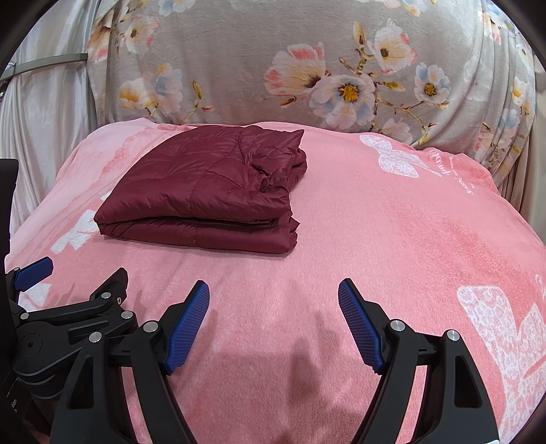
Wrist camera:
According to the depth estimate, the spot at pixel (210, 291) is 17.1 centimetres from the camera.
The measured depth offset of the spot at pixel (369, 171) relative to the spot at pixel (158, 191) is 21.6 centimetres.
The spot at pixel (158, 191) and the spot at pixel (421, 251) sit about 30.2 centimetres from each other.
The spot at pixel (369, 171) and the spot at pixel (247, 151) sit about 27.5 centimetres from each other.
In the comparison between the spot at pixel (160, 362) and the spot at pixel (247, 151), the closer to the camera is the spot at pixel (160, 362).
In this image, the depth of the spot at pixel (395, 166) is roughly 43.9 centimetres.
